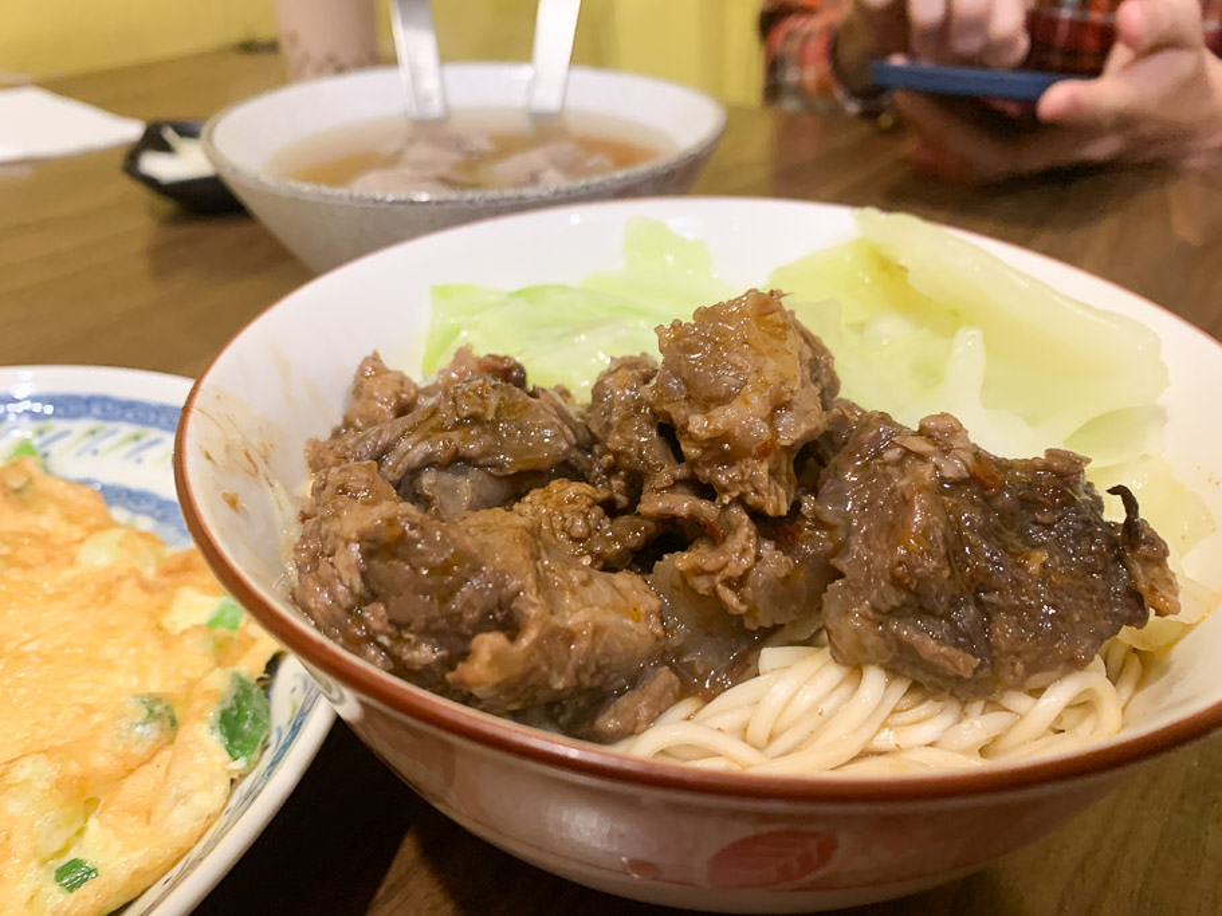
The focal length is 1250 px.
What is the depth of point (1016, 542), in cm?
27.3
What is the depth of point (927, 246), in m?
0.387
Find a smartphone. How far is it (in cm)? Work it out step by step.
Pixel: (963, 79)
Edge pixels: (869, 74), (1073, 77)
Size in pixels = √((1073 − 869)² + (77 − 74)²) = 204 px
True size ≈ 9.5 cm
Distance from the camera = focal length × true size / size in pixels = 1250 × 9.5 / 204 = 58.2 cm
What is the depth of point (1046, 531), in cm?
27.4
